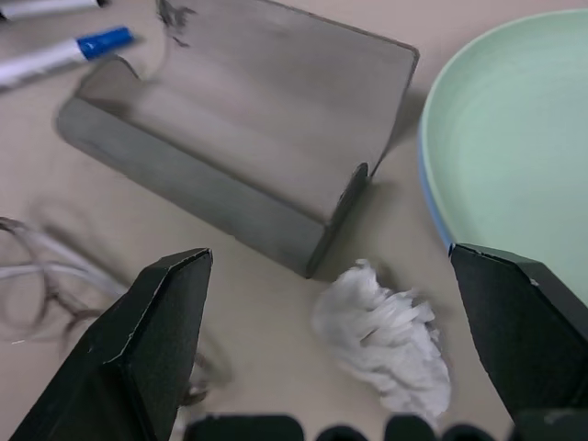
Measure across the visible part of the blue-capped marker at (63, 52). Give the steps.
Physical span ≈ 1.6 cm
Edges: (60, 42), (68, 65)
Apparent span = √((68 - 60)² + (65 - 42)²) = 24 px
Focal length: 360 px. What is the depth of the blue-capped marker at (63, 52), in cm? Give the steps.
Distance = focal length × physical span / apparent span = 360 × 1.6 / 24 = 24.0 cm
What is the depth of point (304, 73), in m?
0.20
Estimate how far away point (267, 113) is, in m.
0.21
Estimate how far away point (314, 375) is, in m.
0.15
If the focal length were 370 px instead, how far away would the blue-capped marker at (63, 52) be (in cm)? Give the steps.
Distance = focal length × physical span / apparent span = 370 × 1.6 / 24 = 24.7 cm
